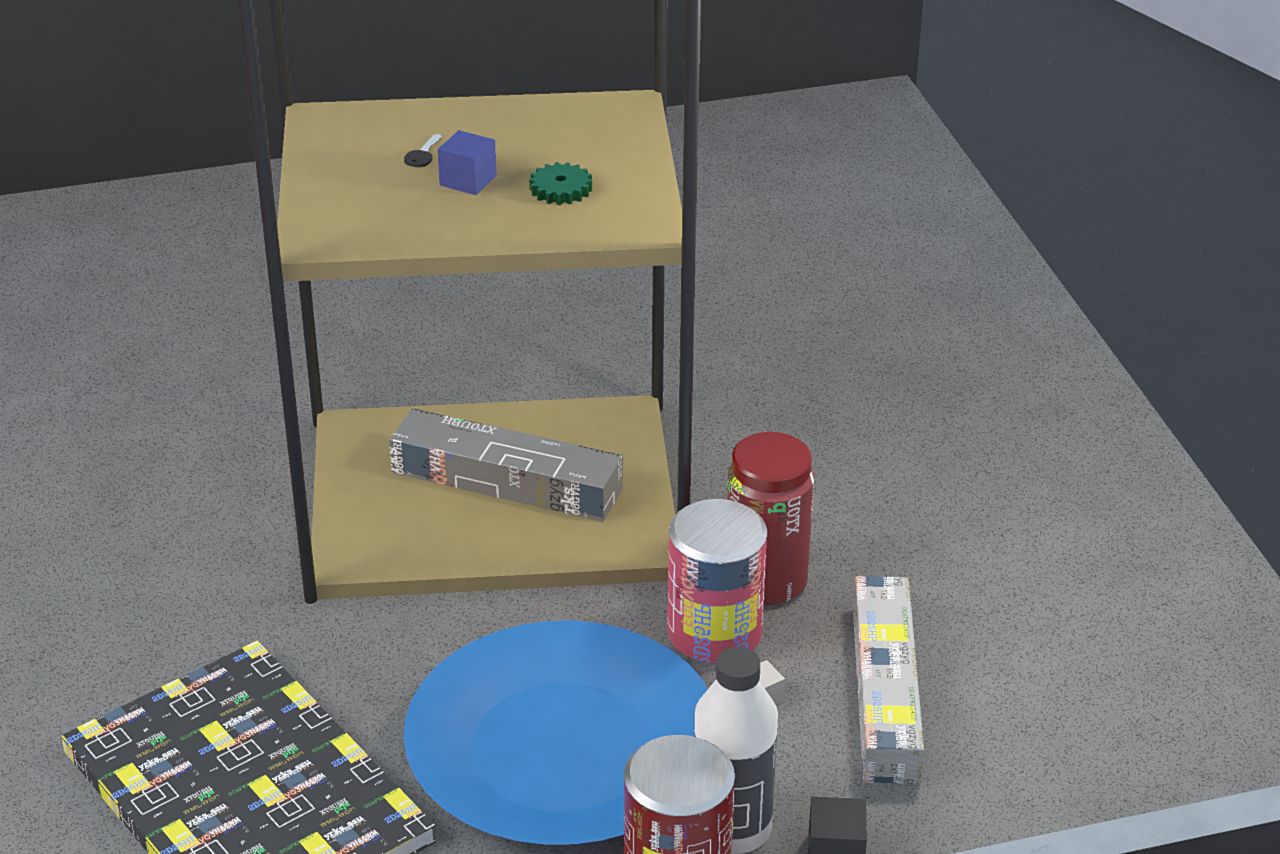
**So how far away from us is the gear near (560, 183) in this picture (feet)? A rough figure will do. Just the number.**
6

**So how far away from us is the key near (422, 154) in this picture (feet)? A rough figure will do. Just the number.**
6

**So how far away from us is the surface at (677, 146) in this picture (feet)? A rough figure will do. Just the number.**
8

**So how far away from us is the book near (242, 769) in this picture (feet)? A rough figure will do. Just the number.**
6

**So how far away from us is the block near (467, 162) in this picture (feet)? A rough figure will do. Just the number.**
6

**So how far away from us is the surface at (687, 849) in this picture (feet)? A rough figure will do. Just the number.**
5

